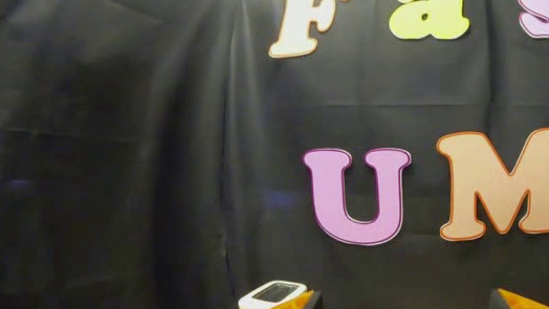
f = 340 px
Question: Between point (491, 183) and point (140, 166), what's the distance? Give it in inches. No need to be exact. Leave out the unit.
Answer: 35

Question: What's the distance to point (134, 235) from the camera position? Give it in inches. No need to be exact. Leave out the unit.
Answer: 33

Question: Quick check: how far is point (174, 122) from point (280, 0)? Give it in inches. No need to be exact. Leave out the unit.
Answer: 20

Question: Give me the range from the camera to point (286, 16). Give it in inches. No need to be exact. Leave out the unit.
Answer: 37

Question: Is it point (140, 166) or point (491, 183) that's farther from the camera?
Answer: point (140, 166)

